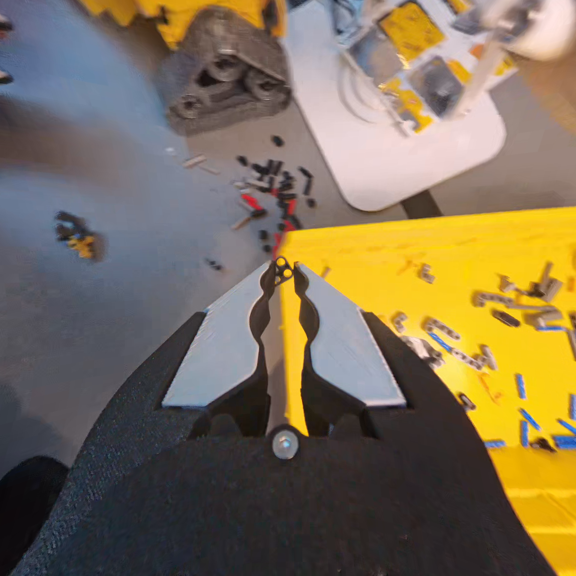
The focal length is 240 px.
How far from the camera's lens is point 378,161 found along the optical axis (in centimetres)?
24.6

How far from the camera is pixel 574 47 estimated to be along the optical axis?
0.294ft

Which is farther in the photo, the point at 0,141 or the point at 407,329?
the point at 0,141

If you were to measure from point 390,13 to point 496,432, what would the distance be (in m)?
0.42

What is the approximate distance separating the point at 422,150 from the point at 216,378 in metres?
0.28

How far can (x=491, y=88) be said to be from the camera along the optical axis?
0.788ft

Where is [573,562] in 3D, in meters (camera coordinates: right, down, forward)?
(0.171, 0.165, 0.145)

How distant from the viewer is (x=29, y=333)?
0.918ft

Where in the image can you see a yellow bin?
[405, 255]

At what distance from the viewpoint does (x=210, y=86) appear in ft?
0.80

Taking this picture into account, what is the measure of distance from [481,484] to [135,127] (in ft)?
1.24

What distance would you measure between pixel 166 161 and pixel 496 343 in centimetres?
39.2

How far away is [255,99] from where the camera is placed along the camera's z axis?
0.824 ft

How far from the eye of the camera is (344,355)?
0.08 meters

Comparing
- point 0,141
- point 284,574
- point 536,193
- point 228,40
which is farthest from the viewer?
point 0,141

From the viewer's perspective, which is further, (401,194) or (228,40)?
(401,194)

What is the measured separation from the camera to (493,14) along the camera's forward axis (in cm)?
8.8

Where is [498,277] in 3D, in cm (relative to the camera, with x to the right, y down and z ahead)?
(20.5, -1.0, 23.5)
